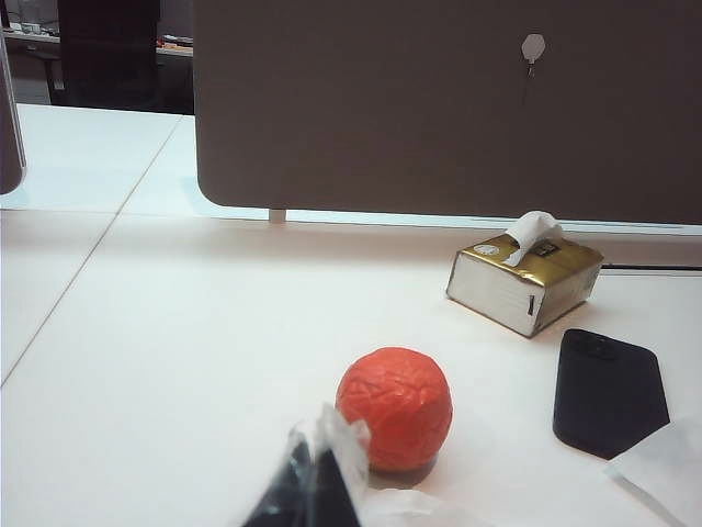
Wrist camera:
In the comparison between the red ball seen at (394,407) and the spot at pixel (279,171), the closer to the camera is the red ball seen at (394,407).
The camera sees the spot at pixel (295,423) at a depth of 0.341m.
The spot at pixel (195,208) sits 0.699m from the camera.
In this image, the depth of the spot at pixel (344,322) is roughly 0.466m.
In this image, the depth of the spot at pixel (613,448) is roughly 0.341m.
